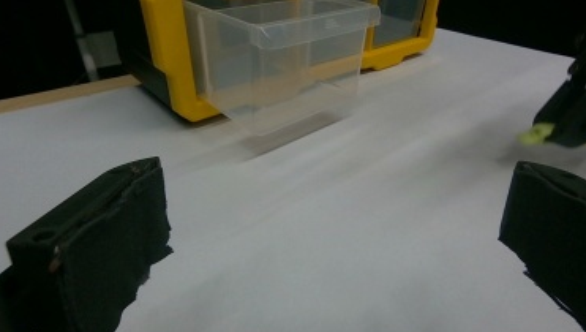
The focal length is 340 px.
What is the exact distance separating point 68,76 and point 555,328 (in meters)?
1.75

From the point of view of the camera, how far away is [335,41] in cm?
26.2

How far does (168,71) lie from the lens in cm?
27.1

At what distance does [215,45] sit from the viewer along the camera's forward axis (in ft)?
0.81

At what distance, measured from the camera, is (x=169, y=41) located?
0.26 m

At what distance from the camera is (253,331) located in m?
0.16

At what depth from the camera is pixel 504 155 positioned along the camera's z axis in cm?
28.0

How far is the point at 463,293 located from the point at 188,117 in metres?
0.24

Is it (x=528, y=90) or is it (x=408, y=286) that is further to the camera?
(x=528, y=90)

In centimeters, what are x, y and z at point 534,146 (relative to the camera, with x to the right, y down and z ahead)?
(21.2, -1.7, 29.2)

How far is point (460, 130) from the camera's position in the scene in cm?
31.4

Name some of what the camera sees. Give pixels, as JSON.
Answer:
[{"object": "clear glossy plastic drawer", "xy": [283, 60]}]

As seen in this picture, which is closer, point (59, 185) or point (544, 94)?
point (59, 185)

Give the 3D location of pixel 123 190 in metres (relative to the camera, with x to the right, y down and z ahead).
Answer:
(-0.038, 0.006, 0.079)

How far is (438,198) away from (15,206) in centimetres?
28.0

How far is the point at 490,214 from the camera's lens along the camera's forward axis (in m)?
0.22

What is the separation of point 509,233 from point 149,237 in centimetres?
9.1

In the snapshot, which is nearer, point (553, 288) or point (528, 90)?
point (553, 288)
